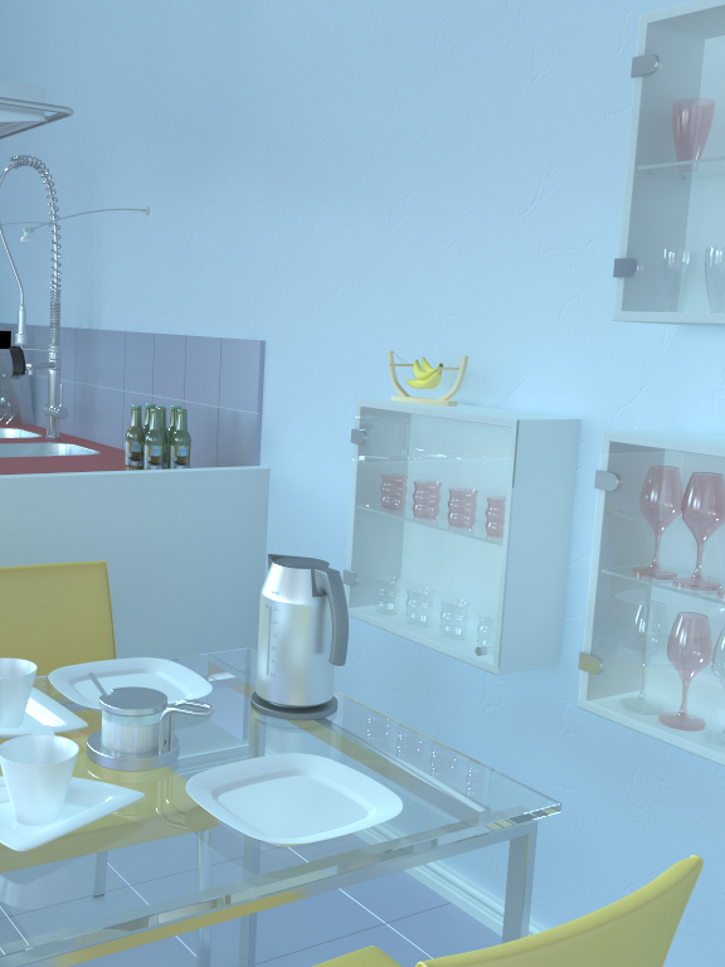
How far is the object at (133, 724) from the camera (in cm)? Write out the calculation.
Opposite edges: (100, 704), (167, 704)
Actual size ~ 8.9 cm
Apparent size = 167 - 100 = 67 px
Focal length ~ 1120 px
Distance = focal length * actual size / apparent size = 1120 * 8.9 / 67 = 148.8 cm
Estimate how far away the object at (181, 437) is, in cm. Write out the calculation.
Opposite edges: (181, 407), (179, 468)
Actual size ~ 15.8 cm
Apparent size = sqrt((181 - 179)**2 + (468 - 407)**2) = 61 px
Distance = focal length * actual size / apparent size = 1120 * 15.8 / 61 = 290.1 cm
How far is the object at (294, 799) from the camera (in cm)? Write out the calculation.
Opposite edges: (186, 784), (401, 810)
Actual size ~ 25.8 cm
Apparent size = sqrt((401 - 186)**2 + (810 - 784)**2) = 217 px
Distance = focal length * actual size / apparent size = 1120 * 25.8 / 217 = 133.2 cm
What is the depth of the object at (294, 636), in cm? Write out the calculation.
Opposite edges: (310, 557), (296, 716)
Actual size ~ 24.1 cm
Apparent size = sqrt((310 - 296)**2 + (716 - 557)**2) = 160 px
Distance = focal length * actual size / apparent size = 1120 * 24.1 / 160 = 168.7 cm
